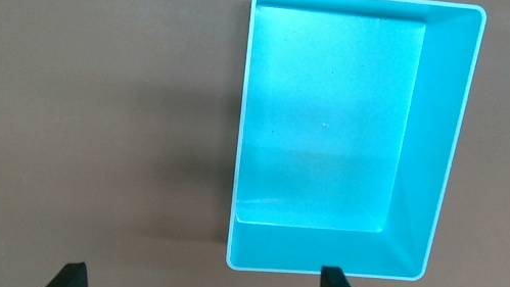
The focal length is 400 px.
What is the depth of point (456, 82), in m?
0.435
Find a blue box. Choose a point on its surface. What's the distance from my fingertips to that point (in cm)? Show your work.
Where the fingertips would meet: at (207, 276), depth: about 16.4 cm
Blue box: at (359, 79), depth: about 51.5 cm
Ahead = object depth - fingertip depth = 51.5 - 16.4 = 35.1 cm
Right of the fingertips: about 17.4 cm
Down from the fingertips: about -12.9 cm
Distance = sqrt(ahead^2 + right^2 + down^2) = sqrt(35.1^2 + 17.4^2 + (-12.9)^2) = 41.2 cm
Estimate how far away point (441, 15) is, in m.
0.448
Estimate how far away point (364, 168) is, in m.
0.544
